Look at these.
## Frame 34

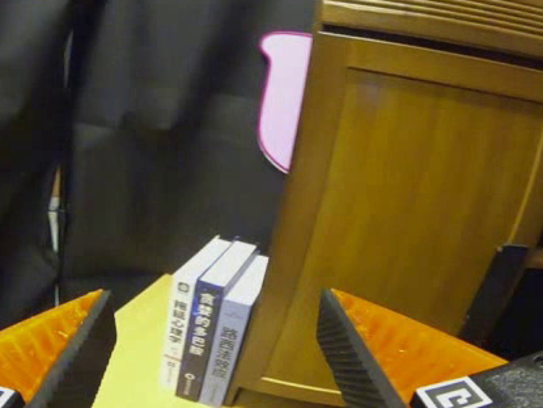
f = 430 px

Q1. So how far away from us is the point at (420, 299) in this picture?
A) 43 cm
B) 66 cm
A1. A

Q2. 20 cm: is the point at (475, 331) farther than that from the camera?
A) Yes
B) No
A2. A

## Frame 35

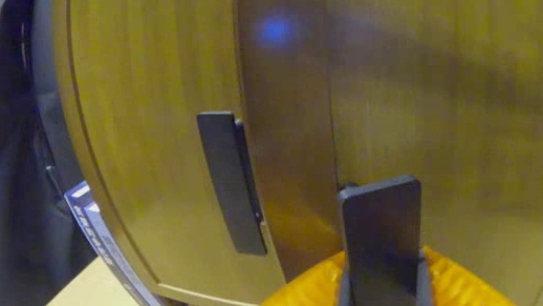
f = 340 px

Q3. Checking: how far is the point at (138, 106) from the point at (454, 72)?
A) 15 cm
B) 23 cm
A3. A

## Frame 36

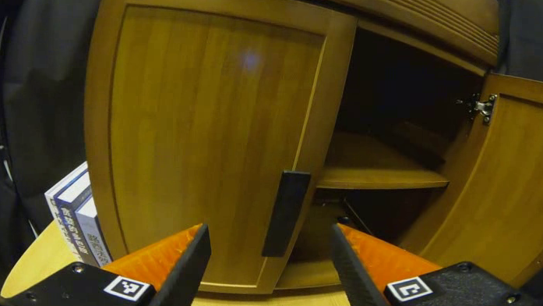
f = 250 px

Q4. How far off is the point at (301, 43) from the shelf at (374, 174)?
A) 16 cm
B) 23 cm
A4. B

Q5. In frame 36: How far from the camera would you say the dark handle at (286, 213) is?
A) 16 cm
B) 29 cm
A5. B

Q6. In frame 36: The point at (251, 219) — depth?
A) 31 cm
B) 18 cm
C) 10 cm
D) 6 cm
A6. A

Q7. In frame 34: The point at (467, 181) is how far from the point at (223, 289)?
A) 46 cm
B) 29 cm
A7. B

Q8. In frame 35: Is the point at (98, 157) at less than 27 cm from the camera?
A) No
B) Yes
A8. B

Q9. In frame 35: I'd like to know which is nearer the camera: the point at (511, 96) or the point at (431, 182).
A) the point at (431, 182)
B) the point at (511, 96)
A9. B

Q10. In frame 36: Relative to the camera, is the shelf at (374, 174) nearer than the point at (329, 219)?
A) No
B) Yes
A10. B

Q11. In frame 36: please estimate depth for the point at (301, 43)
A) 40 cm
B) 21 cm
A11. B

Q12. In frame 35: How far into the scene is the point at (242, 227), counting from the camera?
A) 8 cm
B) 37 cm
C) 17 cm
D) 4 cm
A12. C

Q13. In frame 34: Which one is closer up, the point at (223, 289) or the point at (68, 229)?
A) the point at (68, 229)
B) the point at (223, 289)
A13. B

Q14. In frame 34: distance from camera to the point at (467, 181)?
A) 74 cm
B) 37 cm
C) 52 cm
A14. B

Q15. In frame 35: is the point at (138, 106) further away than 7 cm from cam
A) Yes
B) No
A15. A

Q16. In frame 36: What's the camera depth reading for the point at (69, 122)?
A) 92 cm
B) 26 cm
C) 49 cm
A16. C

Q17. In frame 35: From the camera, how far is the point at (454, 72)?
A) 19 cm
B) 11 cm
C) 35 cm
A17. B

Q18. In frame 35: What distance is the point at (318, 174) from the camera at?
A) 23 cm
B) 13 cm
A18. B

